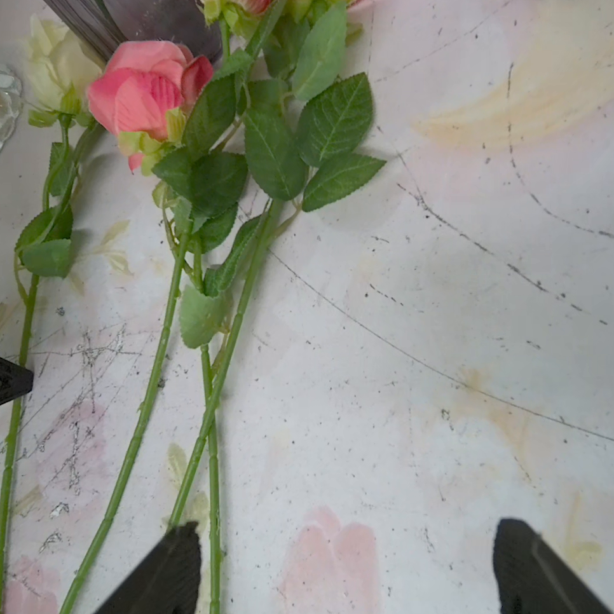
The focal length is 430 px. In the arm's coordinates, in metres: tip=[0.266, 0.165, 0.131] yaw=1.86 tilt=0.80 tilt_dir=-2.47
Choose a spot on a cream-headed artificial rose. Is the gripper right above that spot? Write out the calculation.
Cream-headed artificial rose: pixel (56, 66)
Going straight down, the gripper lands at: (436, 483)
Gap right in the image ≈ -0.231 m
Gap up in the image ≈ 0.241 m
Image right, in the arm's axes = (cos(yaw), sin(yaw)) = (cos(1.86), sin(1.86)) = (-0.285, 0.958)
Image up, in the arm's axes = (-sin(yaw), cos(yaw)) = (-0.958, -0.285)
Move = gap right * image right + gap up * image up = -0.231 * (-0.285, 0.958) + 0.241 * (-0.958, -0.285) = (-0.165, -0.290) m
Target = tip + move = (0.266, 0.165) + (-0.165, -0.290) = (0.101, -0.125) m
Length of the move = sqrt((-0.165)^2 + (-0.290)^2) = 0.334 m
Lined up (within 0.02 m)? 0.334 >= 0.02, so no
